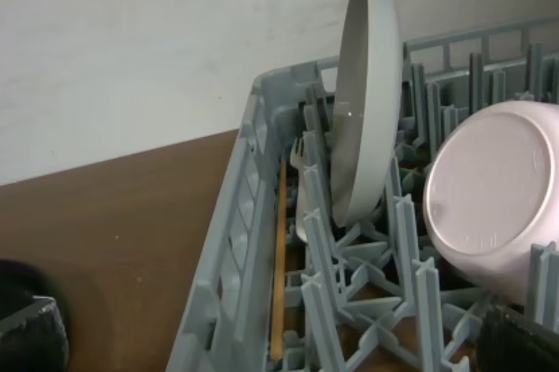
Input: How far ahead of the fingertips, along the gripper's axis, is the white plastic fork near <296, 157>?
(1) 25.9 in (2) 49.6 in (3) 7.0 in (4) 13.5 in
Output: 4
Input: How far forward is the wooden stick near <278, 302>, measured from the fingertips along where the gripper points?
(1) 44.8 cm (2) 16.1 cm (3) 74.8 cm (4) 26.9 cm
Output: 2
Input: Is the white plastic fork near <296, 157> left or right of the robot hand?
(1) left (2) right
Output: 2
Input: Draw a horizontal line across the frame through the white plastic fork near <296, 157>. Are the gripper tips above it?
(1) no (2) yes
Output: 1
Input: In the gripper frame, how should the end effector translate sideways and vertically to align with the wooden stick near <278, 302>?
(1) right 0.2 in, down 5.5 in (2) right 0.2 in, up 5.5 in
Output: 1
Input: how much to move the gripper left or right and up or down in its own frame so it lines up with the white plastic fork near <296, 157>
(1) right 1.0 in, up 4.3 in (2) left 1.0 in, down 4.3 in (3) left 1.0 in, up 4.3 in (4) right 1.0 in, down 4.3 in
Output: 4
